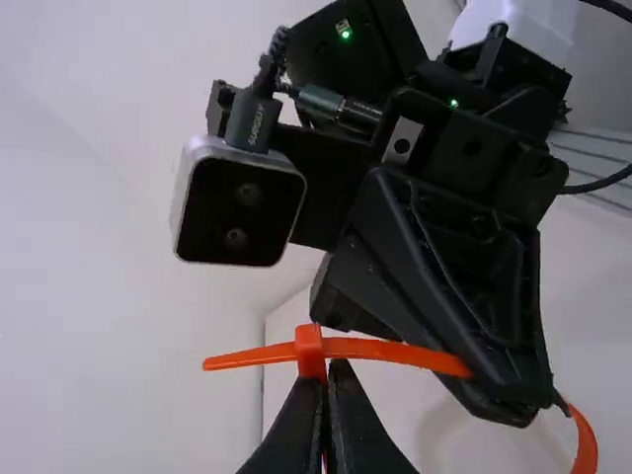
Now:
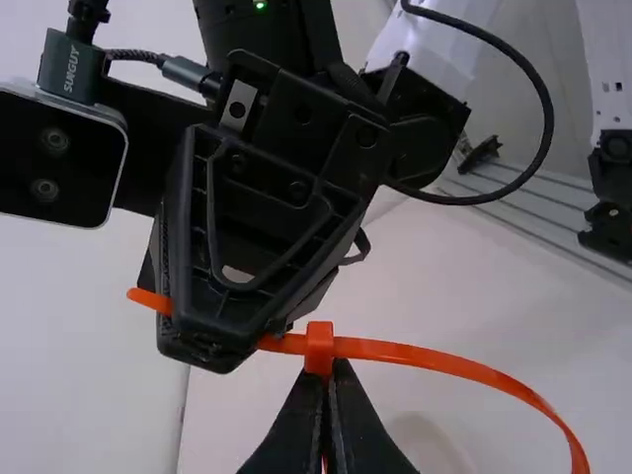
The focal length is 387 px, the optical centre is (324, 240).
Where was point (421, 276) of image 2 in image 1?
hidden
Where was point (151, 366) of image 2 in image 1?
[231, 344]
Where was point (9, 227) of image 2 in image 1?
[106, 223]
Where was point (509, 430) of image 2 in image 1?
[591, 397]
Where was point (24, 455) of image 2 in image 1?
[143, 416]
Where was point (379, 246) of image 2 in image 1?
hidden
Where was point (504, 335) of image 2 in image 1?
[580, 305]
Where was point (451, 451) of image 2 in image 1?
hidden
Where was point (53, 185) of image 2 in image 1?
moved
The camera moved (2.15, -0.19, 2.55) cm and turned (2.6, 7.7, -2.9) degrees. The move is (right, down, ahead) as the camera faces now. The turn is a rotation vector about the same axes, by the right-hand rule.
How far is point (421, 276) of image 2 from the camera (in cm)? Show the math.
Same point in image 1: hidden, so can't triangulate
Depth ≈ 67.8 cm
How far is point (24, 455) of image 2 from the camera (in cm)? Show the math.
Same point in image 1: (143, 416)
Lens distortion: small
Corrected for the turn = (143, 416) rotated by (-2.6, -7.7, 2.9) degrees = (59, 441)
Disparity in x = 59 − 24 = 35 px
Pixels from centre = 59 − 324 = -265 px
Depth = (focal length × move right − pixels from centre × move ahead) ÷ disparity = (387 × 2.15 − (-265) × 2.55) ÷ 35 = (832.05 − (-675.75)) ÷ 35 = 1507.8 ÷ 35 = 43.1 cm
